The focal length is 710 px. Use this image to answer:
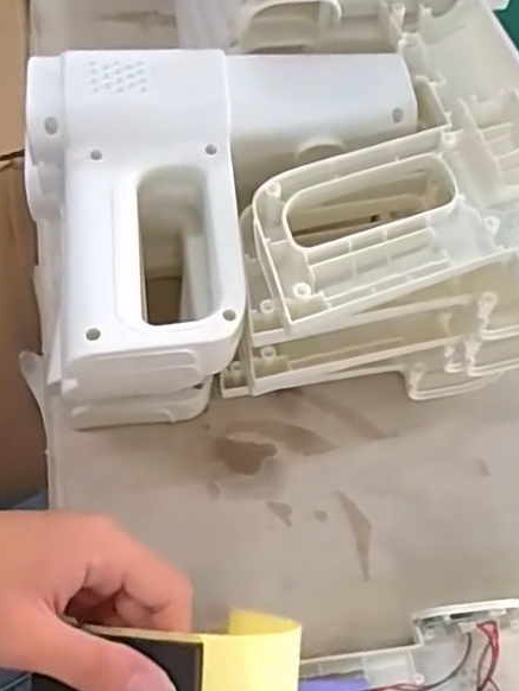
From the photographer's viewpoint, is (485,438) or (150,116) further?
(485,438)

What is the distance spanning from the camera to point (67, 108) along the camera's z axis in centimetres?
36.2

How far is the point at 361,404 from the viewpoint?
0.46 m

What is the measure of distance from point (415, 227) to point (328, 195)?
0.05 metres

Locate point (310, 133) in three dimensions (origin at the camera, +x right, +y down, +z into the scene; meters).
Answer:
(0.028, -0.116, 0.394)

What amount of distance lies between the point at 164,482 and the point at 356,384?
138 mm

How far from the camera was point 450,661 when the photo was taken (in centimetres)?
39.1

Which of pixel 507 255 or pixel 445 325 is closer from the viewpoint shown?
pixel 507 255

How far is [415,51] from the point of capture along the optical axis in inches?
16.91

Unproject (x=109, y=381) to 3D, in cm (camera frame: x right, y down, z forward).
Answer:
(-7.6, 1.9, 36.4)

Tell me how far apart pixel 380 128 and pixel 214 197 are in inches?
4.05

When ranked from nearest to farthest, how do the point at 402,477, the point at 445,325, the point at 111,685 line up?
the point at 111,685 < the point at 445,325 < the point at 402,477

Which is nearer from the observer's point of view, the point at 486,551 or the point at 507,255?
the point at 507,255

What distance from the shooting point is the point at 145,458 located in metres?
0.43

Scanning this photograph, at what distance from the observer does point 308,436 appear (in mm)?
453

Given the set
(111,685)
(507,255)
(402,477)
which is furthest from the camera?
(402,477)

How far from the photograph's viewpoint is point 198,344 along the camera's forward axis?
0.33 meters

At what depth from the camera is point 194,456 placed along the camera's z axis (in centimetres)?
43.8

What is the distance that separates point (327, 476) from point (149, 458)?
0.11m

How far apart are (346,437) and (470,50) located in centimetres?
26.0

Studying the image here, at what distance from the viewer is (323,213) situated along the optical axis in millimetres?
400

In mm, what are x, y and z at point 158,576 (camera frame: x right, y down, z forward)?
(-43, 98, 299)

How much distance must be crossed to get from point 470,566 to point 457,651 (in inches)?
2.00
